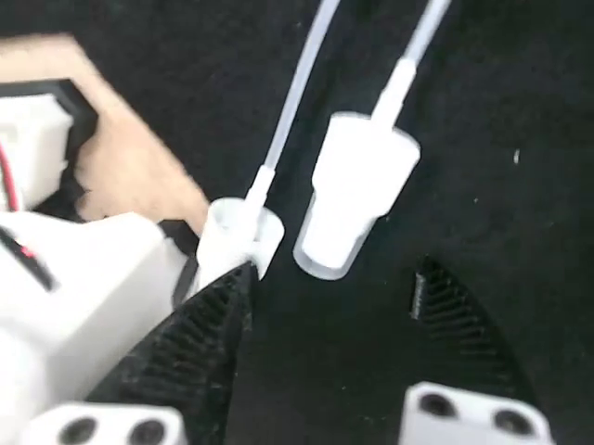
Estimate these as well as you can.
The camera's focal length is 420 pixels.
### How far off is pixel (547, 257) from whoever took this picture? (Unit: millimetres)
120 mm

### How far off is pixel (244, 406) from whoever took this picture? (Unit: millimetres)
171 mm

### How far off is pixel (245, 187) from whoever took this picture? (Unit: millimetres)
128 mm

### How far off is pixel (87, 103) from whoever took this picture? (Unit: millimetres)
127 mm

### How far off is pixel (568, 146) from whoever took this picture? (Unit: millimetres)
106 mm

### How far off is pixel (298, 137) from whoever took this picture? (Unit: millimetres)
118 mm

